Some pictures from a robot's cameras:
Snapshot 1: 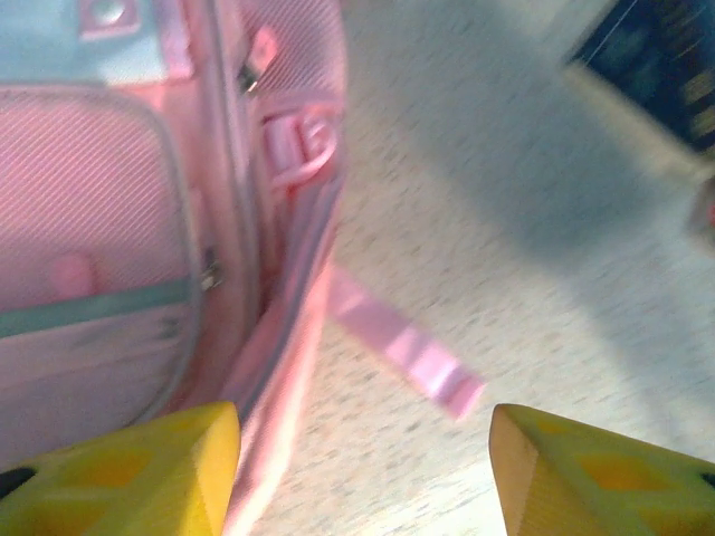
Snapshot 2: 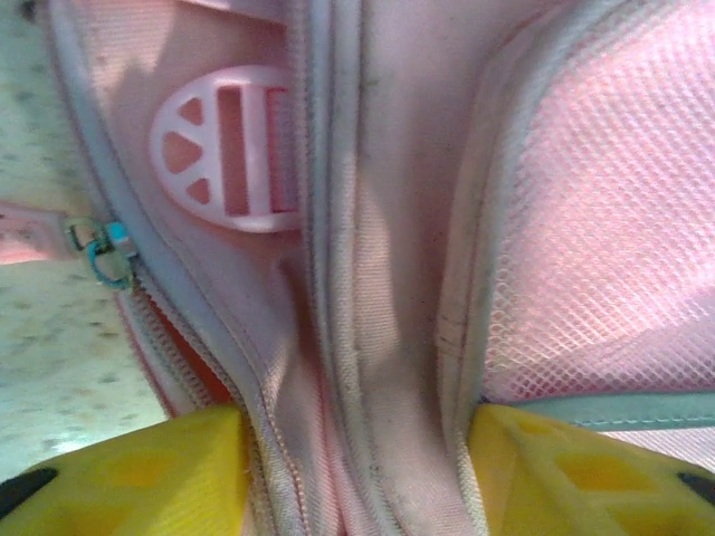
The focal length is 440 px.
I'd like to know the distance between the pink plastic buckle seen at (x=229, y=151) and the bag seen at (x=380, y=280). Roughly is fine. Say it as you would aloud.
Four centimetres

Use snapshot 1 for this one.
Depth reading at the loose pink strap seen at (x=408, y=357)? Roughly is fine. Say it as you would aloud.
Twenty-five centimetres

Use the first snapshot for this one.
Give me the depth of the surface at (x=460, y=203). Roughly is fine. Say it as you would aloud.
Twenty-seven centimetres

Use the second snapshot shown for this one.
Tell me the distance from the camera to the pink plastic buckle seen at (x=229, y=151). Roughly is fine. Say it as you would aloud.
Nine centimetres

